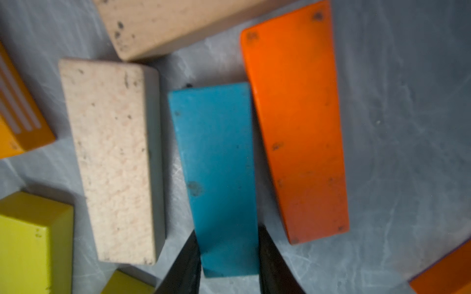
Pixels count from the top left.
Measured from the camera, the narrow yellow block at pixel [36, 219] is eight centimetres away.
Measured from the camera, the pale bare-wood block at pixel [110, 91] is six centimetres away.
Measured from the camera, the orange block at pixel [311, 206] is seven centimetres away.
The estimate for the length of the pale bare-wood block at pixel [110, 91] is nine centimetres.
